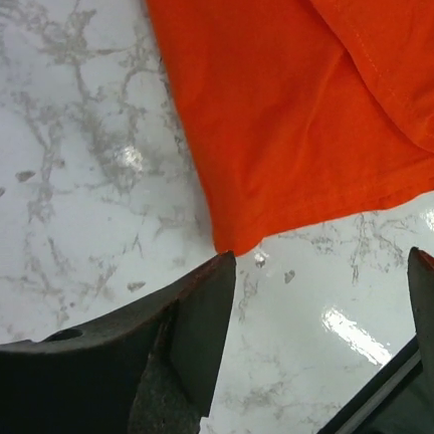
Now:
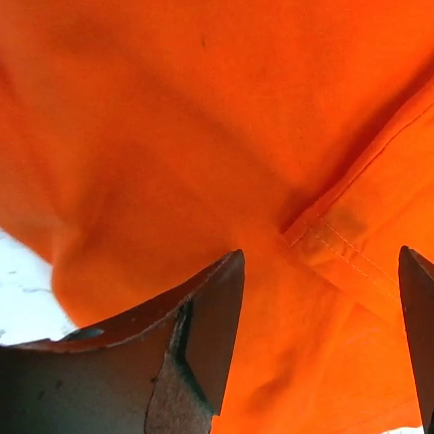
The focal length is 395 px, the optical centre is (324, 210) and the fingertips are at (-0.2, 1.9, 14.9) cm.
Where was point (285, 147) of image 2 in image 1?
out of view
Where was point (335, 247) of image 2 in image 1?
out of view
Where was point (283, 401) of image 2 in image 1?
[285, 122]
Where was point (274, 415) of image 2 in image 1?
[279, 132]
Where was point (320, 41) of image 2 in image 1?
out of view
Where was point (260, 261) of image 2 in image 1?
out of view
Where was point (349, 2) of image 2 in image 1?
out of view
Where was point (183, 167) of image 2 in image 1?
out of view
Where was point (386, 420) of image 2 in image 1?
[362, 190]
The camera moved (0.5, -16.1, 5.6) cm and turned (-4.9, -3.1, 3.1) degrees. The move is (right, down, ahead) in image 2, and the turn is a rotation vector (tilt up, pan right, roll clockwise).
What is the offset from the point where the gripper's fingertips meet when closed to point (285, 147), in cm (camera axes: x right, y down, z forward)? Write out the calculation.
In image 1: out of view, so can't triangulate
Depth ≈ 14.6 cm
Right of the camera = (x − centre x) × depth ÷ focal length = (285 − 324) × 14.6 ÷ 395 = -1.4 cm
Down from the camera = (y − centre y) × depth ÷ focal length = (147 − 210) × 14.6 ÷ 395 = -2.3 cm
From the fingertips = (right, down, depth) − fingertips = (-1.4, -2.3, 14.6) − (-0.2, 1.9, 14.9) = (-1.2, -4.2, -0.3) cm
Between the fingers? no
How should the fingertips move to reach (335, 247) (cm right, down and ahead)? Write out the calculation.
In image 1: out of view, so can't triangulate
Depth ≈ 16.4 cm
Right of the camera = (x − centre x) × depth ÷ focal length = (335 − 324) × 16.4 ÷ 395 = 0.5 cm
Down from the camera = (y − centre y) × depth ÷ focal length = (247 − 210) × 16.4 ÷ 395 = 1.5 cm
From the fingertips = (right, down, depth) − fingertips = (0.5, 1.5, 16.4) − (-0.2, 1.9, 14.9) = (0.7, -0.4, 1.5) cm
Between the fingers? maybe
